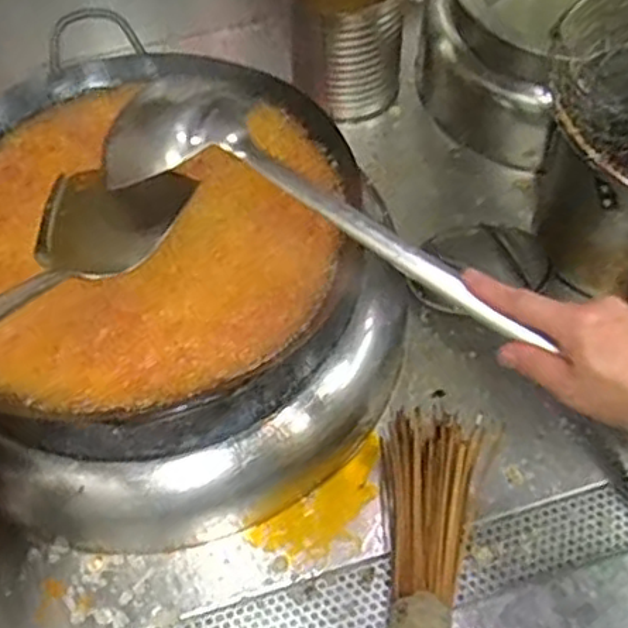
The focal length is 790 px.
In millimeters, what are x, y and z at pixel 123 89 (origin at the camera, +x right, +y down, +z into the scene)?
(-208, -245, 878)

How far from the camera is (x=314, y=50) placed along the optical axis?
1.05 metres

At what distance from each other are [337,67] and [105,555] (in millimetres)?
684

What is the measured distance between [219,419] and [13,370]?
0.18 meters

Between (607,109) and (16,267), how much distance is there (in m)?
0.64

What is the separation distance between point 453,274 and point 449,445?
265mm

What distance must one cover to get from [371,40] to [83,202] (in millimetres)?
547

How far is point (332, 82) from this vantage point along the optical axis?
1086 mm

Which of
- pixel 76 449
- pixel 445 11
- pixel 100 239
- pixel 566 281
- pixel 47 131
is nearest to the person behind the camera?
pixel 100 239

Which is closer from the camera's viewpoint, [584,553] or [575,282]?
[584,553]

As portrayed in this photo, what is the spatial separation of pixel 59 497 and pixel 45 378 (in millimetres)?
136

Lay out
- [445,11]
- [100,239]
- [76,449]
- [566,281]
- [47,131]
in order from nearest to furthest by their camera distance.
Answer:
[100,239]
[76,449]
[47,131]
[566,281]
[445,11]

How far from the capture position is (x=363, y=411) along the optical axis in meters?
0.84

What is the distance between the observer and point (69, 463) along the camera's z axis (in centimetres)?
73.1

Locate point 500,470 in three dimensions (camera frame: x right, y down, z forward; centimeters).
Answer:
(19.2, 16.2, 81.0)

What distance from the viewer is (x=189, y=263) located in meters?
0.75

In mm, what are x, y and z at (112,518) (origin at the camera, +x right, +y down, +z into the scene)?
(-187, 190, 737)

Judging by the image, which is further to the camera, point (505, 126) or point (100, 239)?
point (505, 126)

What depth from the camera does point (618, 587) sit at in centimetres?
69.8

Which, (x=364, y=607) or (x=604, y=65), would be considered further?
(x=604, y=65)

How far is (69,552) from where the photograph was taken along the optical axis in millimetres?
794

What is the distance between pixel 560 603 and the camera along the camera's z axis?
2.268ft

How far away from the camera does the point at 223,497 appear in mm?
747
